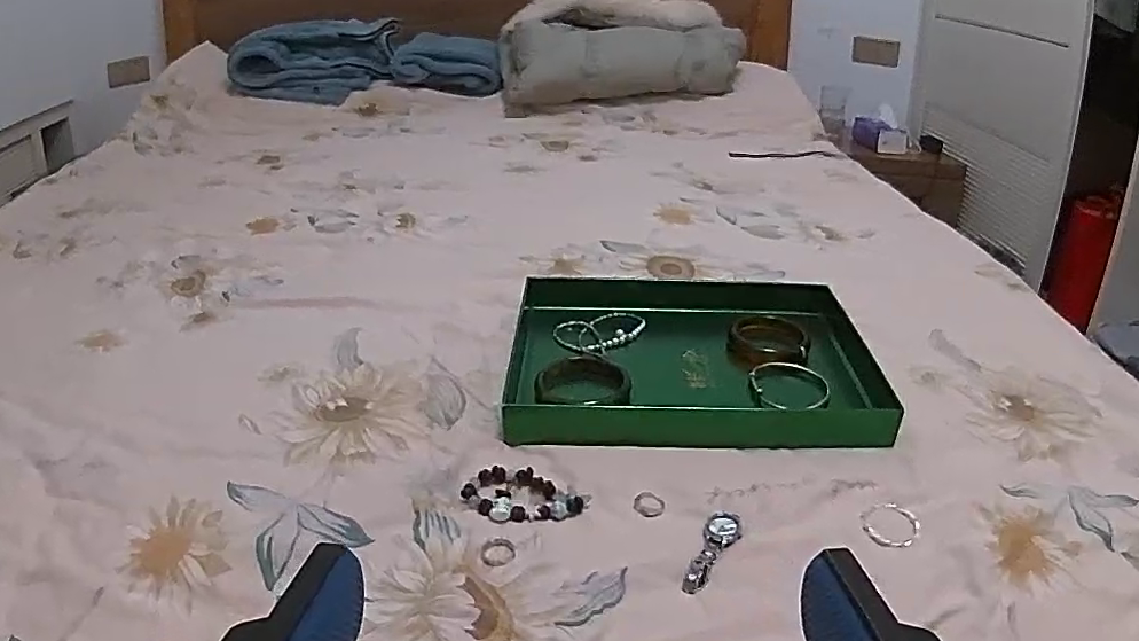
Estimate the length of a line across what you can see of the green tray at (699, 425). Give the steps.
True size: about 31.7 cm
Opposite edges: (511, 362), (879, 366)
Size in the image = sqrt((879 - 511)^2 + (366 - 362)^2) = 368 px
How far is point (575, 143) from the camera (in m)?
1.272
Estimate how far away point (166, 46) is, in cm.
173.1
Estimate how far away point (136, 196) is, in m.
1.068
